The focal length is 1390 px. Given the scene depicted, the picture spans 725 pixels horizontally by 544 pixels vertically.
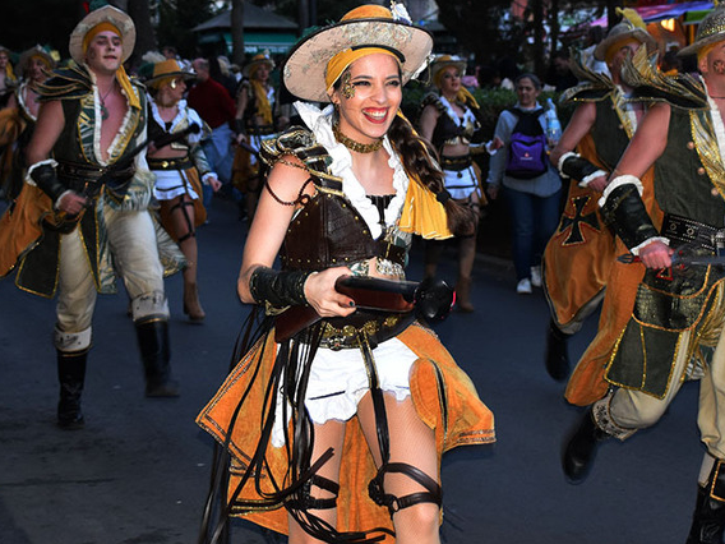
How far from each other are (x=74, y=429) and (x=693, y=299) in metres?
3.63

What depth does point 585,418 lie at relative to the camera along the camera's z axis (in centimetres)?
573

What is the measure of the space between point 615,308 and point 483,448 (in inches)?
55.6

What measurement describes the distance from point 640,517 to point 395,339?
7.66 feet

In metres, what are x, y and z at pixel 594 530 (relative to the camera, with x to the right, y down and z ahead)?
(0.95, 1.05, 5.74)

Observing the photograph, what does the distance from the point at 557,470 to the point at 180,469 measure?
69.8 inches

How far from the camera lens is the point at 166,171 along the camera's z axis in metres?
10.6

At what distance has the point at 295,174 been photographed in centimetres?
393

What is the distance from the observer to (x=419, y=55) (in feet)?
13.6

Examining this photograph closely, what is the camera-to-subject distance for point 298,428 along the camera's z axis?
3.93 meters

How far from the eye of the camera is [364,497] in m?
4.11

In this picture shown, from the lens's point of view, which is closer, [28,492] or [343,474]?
[343,474]

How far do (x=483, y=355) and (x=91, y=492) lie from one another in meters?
3.66

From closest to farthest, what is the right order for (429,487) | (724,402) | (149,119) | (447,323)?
(429,487) → (724,402) → (149,119) → (447,323)

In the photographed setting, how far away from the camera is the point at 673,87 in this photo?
17.0ft

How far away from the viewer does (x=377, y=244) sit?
13.1 ft

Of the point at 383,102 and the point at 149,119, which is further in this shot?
the point at 149,119

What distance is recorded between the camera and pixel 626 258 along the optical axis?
518 centimetres

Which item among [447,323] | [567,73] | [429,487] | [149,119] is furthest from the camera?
[567,73]

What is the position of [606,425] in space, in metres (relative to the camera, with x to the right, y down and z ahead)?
(0.97, 0.61, 5.57)

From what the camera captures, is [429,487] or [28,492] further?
[28,492]

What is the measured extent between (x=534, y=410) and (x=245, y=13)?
1205 inches

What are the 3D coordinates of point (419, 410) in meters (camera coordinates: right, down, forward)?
(0.16, 0.39, 3.92)
